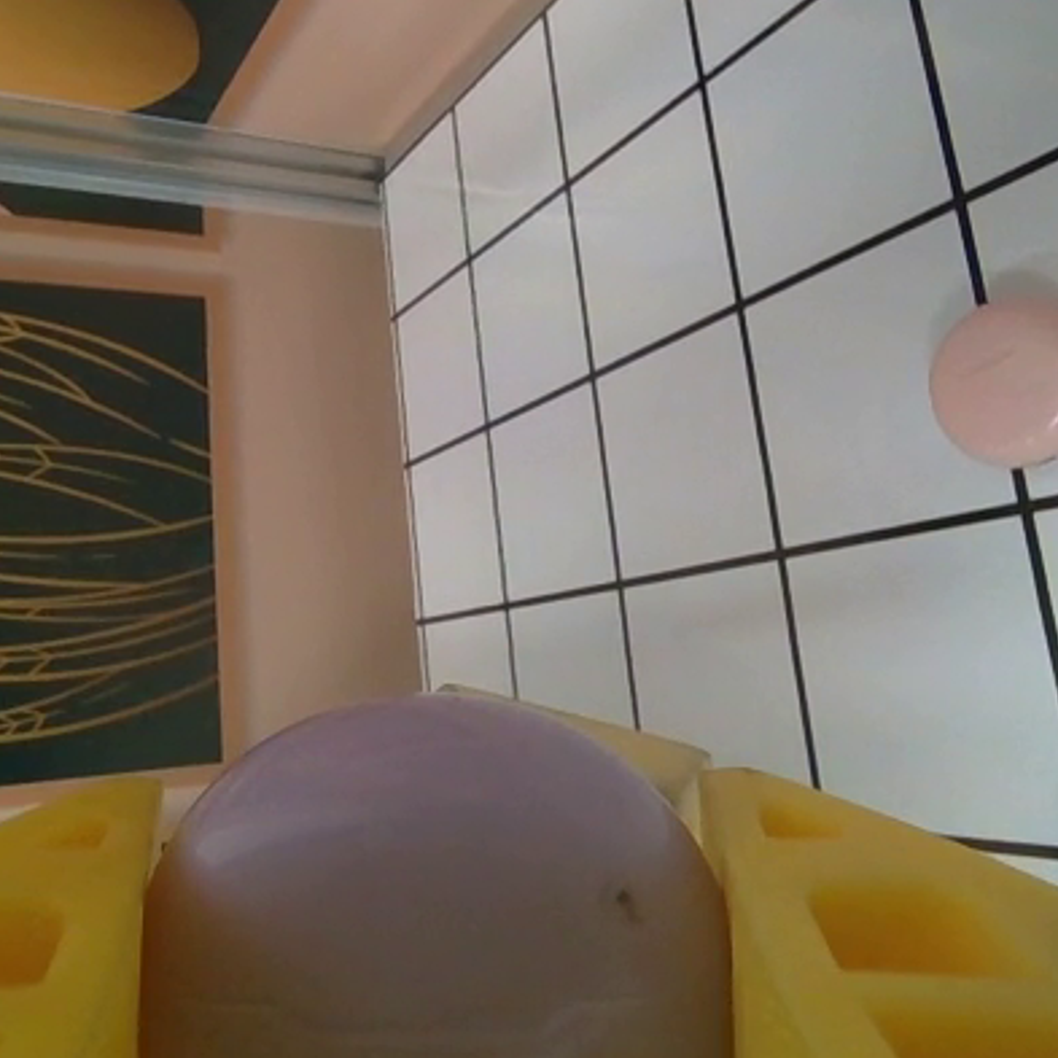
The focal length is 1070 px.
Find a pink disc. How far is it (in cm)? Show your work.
Pixel: (1024, 367)
Endpoints: (1000, 302), (1040, 461)
Span in the image = √((1040 - 1000)² + (461 - 302)²) = 164 px
True span ≈ 4.8 cm
Distance = focal length × true span / span in the image = 1070 × 4.8 / 164 = 31.3 cm
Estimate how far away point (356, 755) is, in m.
0.084
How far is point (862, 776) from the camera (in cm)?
36.8
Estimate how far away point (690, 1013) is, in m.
0.075
